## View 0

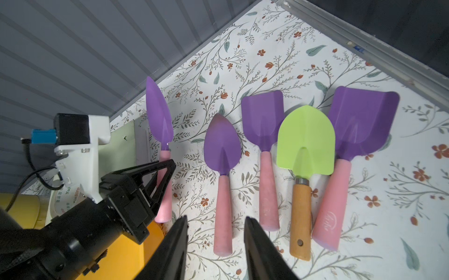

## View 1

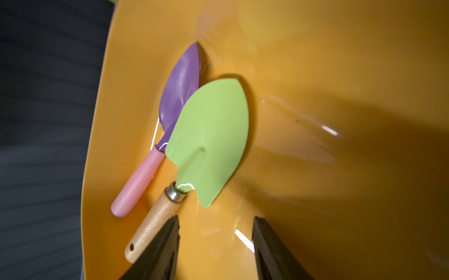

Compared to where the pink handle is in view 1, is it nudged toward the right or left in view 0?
Right.

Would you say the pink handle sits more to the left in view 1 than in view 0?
Yes.

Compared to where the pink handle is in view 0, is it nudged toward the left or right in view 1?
Left.

